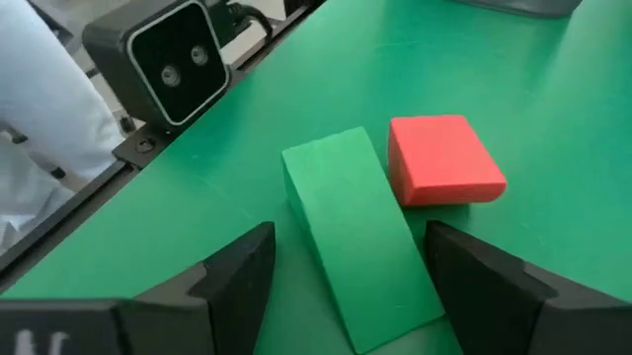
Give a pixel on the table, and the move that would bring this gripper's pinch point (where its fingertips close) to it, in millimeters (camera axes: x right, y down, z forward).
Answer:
(553, 117), offset (101, -47, 39)

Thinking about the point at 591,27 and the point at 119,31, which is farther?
the point at 591,27

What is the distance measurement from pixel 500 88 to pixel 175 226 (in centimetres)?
16.6

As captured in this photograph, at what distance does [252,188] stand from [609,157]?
5.91 inches

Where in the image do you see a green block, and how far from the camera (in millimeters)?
[357, 237], 96 millimeters

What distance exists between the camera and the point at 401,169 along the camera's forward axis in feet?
0.358

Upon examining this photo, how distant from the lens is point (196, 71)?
0.147m

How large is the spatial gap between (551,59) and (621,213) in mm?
102

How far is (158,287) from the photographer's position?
0.062 meters

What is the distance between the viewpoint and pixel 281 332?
3.73 inches

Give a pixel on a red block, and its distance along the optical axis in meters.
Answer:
(441,161), 0.103 meters

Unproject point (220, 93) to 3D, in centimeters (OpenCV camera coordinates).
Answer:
(-4.9, -4.4, 16.4)

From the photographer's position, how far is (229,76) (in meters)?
0.171

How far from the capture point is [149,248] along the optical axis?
0.112 metres

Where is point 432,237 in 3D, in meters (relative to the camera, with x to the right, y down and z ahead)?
(0.036, 0.018, 0.099)

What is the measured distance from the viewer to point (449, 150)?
10.6 centimetres

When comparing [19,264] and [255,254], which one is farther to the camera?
[19,264]

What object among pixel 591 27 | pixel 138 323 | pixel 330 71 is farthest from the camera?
pixel 591 27

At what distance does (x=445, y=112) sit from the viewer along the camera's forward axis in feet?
0.500

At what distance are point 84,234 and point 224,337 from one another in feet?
0.280
